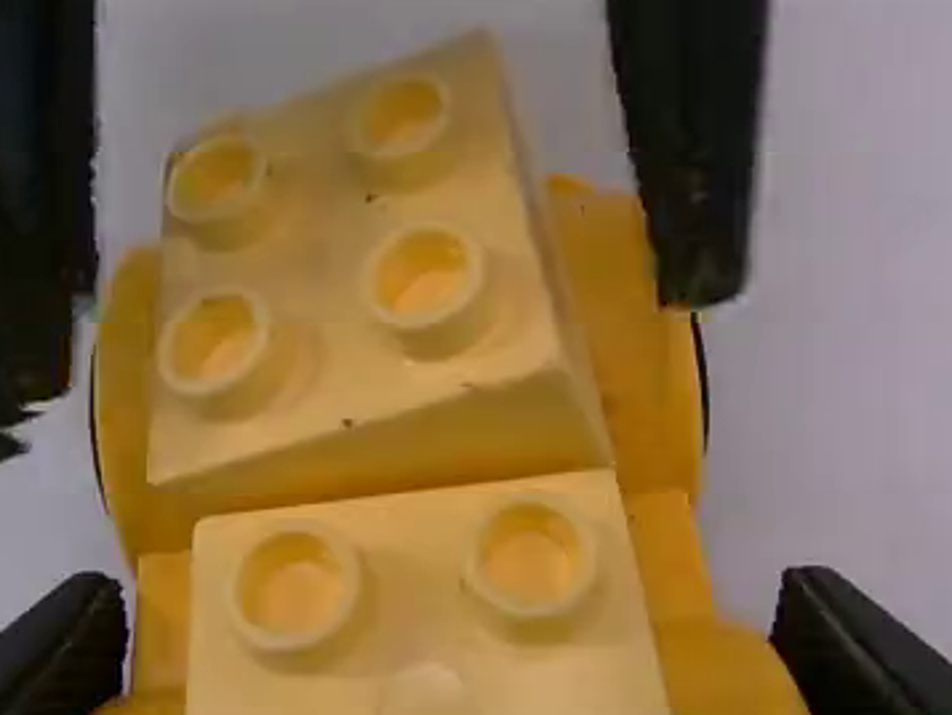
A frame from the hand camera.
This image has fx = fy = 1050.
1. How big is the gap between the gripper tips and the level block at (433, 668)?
The level block at (433, 668) is 0.028 m away.
